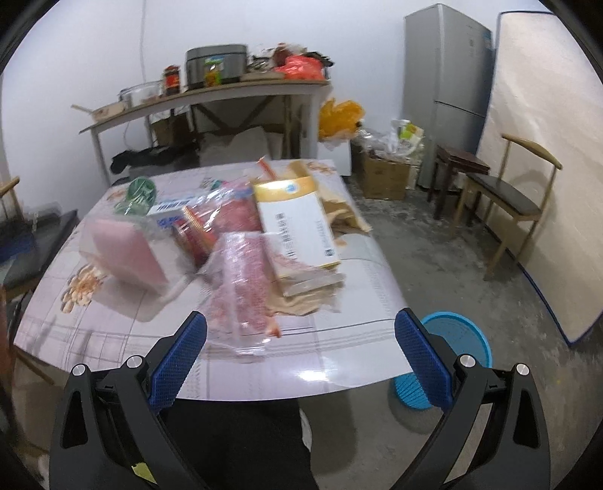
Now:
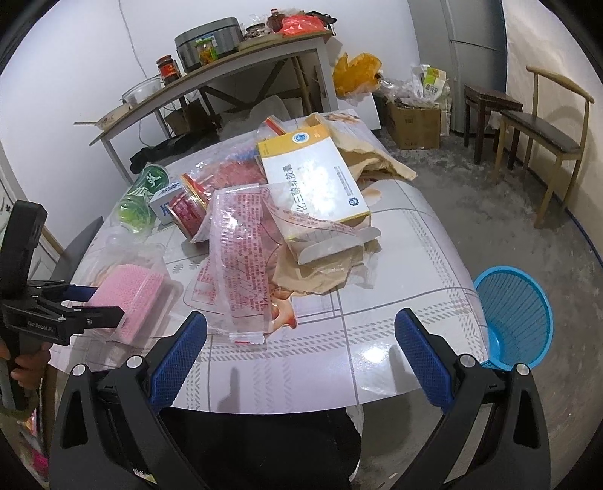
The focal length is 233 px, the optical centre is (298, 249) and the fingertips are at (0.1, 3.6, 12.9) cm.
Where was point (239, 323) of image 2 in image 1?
[245, 340]
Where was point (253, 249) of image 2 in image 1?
[257, 284]
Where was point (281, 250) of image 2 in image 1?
[271, 283]
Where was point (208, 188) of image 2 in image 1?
[210, 223]
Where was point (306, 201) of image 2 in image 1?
[294, 247]
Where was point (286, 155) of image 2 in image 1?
[279, 203]
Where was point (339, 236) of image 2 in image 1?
[318, 277]
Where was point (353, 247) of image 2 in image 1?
[327, 285]
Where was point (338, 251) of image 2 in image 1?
[316, 288]
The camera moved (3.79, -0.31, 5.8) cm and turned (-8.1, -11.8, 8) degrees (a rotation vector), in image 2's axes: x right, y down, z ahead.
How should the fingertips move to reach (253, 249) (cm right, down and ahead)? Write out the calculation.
In image 1: (257, 284)
Lens distortion: small
With the camera's turn undone = (257, 284) rotated by (8.1, 11.8, -8) degrees = (308, 252)
Disparity in x = 308 - 253 = 55 px
Pixels from centre = 308 - 298 = 10 px
Depth = (focal length * move right - pixels from centre * move ahead) / disparity = (233 * 3.79 - 10 * 5.8) / 55 = (883.07 - 58) / 55 = 825.07 / 55 = 15.0 cm
Right of the camera = (x - centre x) * depth / focal length = (253 - 298) * 15.0 / 233 = -2.9 cm
Down from the camera = (y - centre y) * depth / focal length = (249 - 249) * 15.0 / 233 = 0.0 cm
From the fingertips = (right, down, depth) - fingertips = (-2.9, 0.0, 15.0) - (0.1, 3.6, 12.9) = (-3.0, -3.6, 2.1) cm
Would closing now pinch that exact spot? no
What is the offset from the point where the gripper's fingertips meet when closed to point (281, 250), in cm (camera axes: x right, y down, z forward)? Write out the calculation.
In image 1: (271, 283)
Lens distortion: small
With the camera's turn undone = (271, 283) rotated by (8.1, 11.8, -8) degrees = (322, 250)
Disparity in x = 322 - 281 = 41 px
Pixels from centre = 322 - 298 = 24 px
Depth = (focal length * move right - pixels from centre * move ahead) / disparity = (233 * 3.79 - 24 * 5.8) / 41 = (883.07 - 139.2) / 41 = 743.87 / 41 = 18.1 cm
Right of the camera = (x - centre x) * depth / focal length = (281 - 298) * 18.1 / 233 = -1.3 cm
Down from the camera = (y - centre y) * depth / focal length = (250 - 249) * 18.1 / 233 = 0.1 cm
From the fingertips = (right, down, depth) - fingertips = (-1.3, 0.1, 18.1) - (0.1, 3.6, 12.9) = (-1.4, -3.5, 5.2) cm
Would closing now pinch that exact spot? no
